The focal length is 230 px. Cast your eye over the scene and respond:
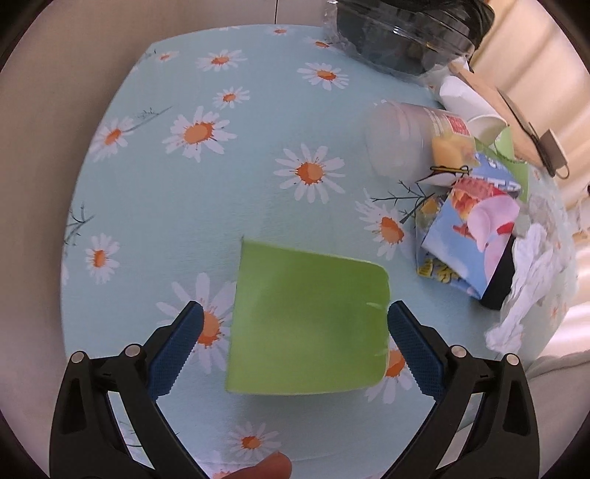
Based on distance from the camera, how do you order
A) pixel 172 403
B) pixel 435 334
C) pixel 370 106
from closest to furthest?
1. pixel 435 334
2. pixel 172 403
3. pixel 370 106

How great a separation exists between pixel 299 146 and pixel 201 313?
0.141 m

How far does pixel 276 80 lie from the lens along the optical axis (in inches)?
7.74

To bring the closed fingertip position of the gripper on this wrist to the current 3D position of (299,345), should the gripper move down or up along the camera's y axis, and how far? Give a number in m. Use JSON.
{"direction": "down", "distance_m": 0.021}

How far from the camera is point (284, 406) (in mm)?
118

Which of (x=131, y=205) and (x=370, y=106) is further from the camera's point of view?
(x=370, y=106)

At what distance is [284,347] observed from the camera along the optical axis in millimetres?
109

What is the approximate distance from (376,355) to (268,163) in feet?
0.496

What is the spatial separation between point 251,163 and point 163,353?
141 mm

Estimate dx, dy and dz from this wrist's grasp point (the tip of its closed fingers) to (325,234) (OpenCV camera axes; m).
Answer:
(0.021, -0.038, 0.023)

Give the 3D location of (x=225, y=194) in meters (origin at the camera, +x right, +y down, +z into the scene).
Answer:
(-0.049, -0.032, 0.154)

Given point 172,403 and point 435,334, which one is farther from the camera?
point 172,403

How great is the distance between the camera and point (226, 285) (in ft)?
0.449

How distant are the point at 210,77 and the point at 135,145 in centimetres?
11.2

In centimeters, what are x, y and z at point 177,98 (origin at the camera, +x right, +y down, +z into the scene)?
(-12.0, -14.6, 17.9)

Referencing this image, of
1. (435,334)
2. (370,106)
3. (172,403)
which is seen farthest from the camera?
(370,106)

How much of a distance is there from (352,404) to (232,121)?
0.241 m

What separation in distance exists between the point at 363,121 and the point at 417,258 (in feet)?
0.449

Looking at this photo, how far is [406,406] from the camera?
123 mm

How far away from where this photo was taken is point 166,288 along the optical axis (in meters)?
0.131

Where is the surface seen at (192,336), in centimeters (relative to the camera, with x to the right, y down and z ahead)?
(-4.7, 4.5, 9.2)

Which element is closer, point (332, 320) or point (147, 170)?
point (332, 320)

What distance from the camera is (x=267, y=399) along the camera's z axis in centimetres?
11.9

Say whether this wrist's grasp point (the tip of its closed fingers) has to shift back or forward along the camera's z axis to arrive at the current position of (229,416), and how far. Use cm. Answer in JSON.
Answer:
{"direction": "back", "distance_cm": 1.9}

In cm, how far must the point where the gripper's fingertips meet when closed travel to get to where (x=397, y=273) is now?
7.8

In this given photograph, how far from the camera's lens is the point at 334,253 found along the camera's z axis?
151 mm

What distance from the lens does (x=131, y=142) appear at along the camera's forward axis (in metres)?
0.159
